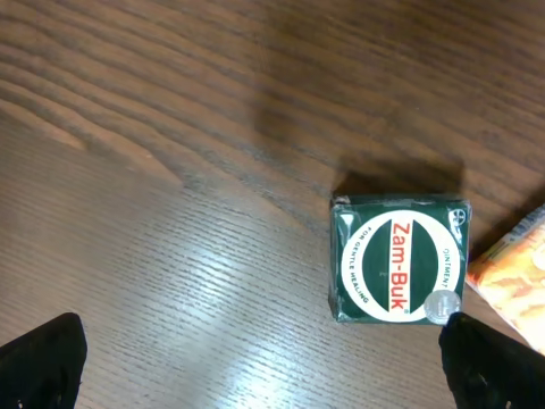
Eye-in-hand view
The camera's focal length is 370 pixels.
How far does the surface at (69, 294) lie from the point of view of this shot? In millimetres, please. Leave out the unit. 224
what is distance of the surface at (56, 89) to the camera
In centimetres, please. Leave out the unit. 20.1
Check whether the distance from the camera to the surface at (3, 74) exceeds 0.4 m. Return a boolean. false
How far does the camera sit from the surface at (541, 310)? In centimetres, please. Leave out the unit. 17.3
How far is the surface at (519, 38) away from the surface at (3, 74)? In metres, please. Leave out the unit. 0.270
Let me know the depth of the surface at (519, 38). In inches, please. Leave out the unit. 7.0
